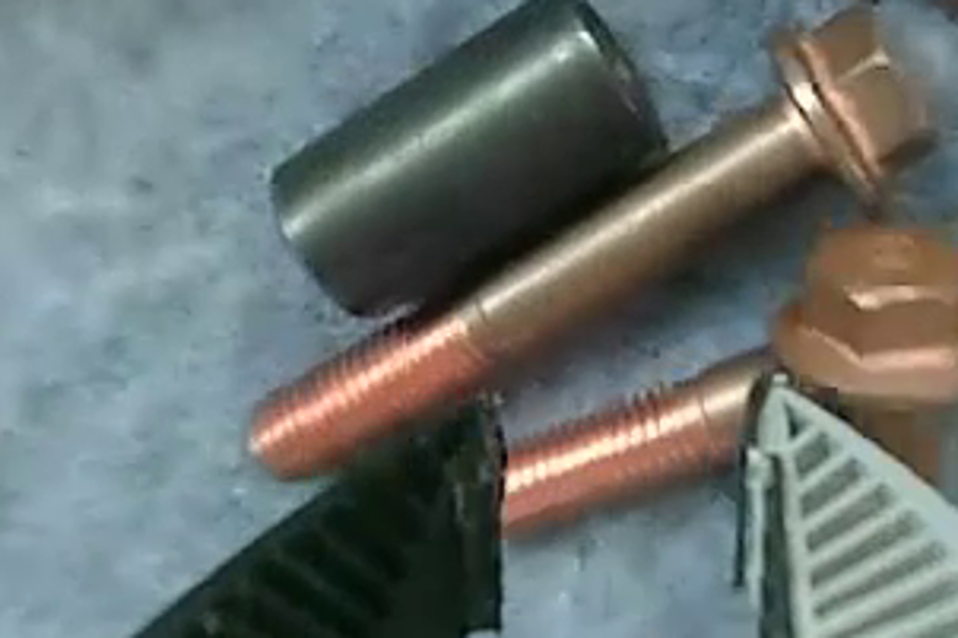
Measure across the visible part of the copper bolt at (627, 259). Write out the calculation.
Physical size ≈ 6.8 cm
Edge pixels: (363, 447), (899, 66)
Size in pixels = √((899 - 363)² + (447 - 66)²) = 658 px
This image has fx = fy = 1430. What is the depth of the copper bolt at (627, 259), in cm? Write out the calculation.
Distance from the camera = focal length · physical size / size in pixels = 1430 · 6.8 / 658 = 14.8 cm
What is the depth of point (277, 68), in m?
0.153
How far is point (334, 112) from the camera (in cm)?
15.3
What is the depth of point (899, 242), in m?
0.137
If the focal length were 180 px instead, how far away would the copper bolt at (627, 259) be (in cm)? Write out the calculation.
Distance from the camera = focal length · physical size / size in pixels = 180 · 6.8 / 658 = 1.9 cm
